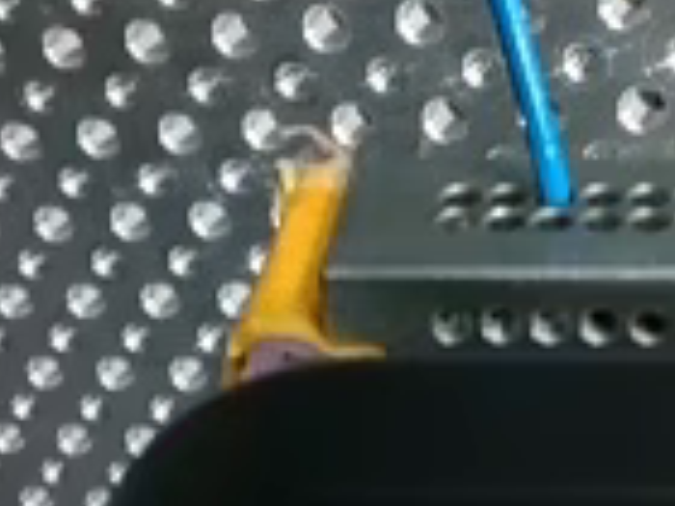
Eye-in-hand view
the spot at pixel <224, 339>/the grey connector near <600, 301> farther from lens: The spot at pixel <224, 339>
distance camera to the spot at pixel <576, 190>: 12.0 cm
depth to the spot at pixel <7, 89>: 32.1 cm
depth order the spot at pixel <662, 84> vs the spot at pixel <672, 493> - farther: The spot at pixel <662, 84>
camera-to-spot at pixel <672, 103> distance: 25.8 cm
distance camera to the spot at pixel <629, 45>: 25.5 cm
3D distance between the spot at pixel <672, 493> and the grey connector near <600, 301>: 3.4 cm
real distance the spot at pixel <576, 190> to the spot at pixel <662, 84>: 14.5 cm
